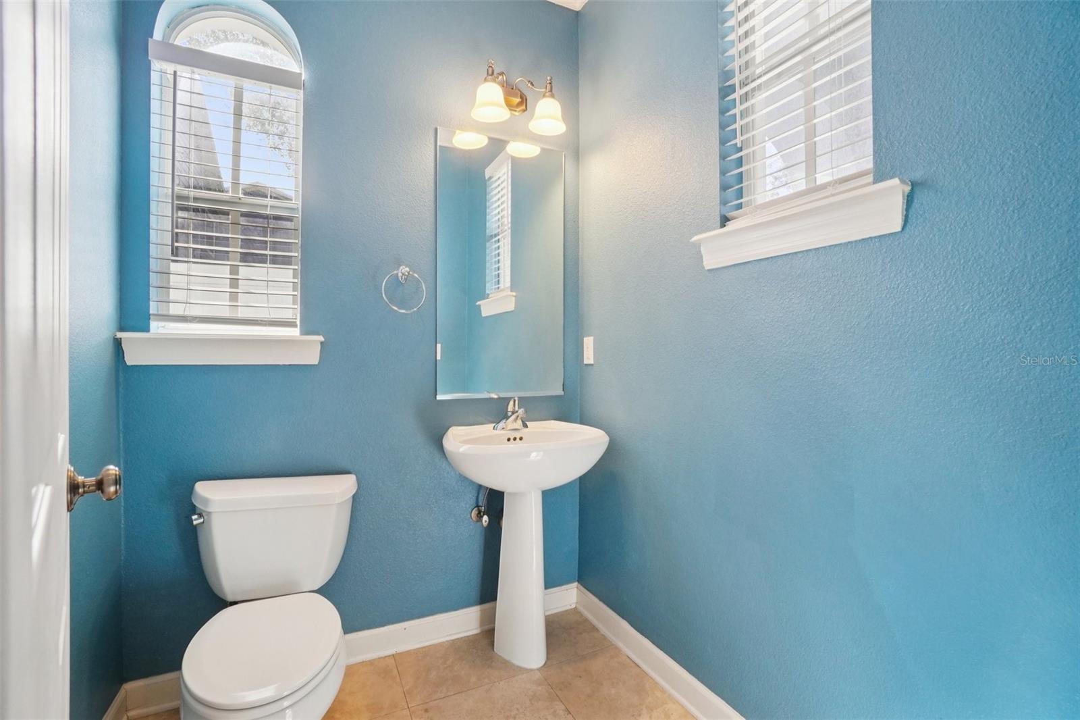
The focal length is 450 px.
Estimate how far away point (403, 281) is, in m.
1.686
